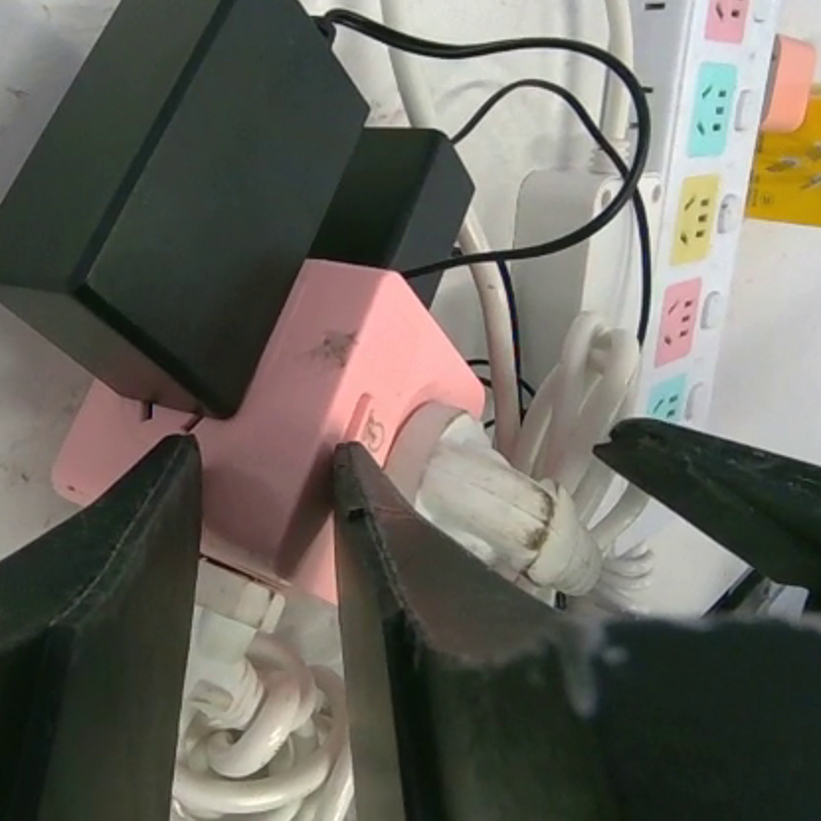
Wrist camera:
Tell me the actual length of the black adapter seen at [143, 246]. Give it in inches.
3.0
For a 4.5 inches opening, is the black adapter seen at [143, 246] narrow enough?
yes
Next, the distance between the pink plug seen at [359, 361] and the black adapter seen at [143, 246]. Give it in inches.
1.7
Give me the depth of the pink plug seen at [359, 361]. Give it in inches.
6.0
